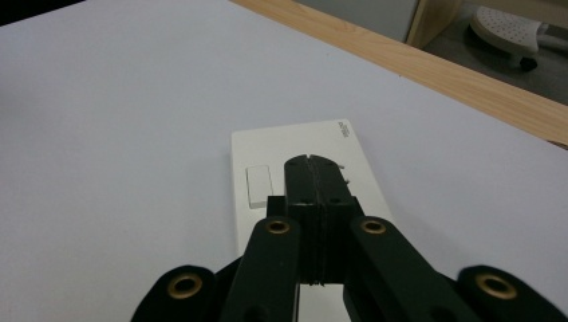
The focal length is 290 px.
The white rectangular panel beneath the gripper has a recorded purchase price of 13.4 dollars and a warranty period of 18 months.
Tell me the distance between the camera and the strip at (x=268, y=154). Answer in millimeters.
~186 mm
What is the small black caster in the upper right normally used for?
Rolling furniture across the floor
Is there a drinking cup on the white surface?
No, there is no drinking cup on the white surface.
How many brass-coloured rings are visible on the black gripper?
There are four brass-coloured rings visible on the gripper.
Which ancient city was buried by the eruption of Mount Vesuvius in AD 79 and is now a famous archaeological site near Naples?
The city was Pompeii.
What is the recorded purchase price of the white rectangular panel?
13.4 dollars
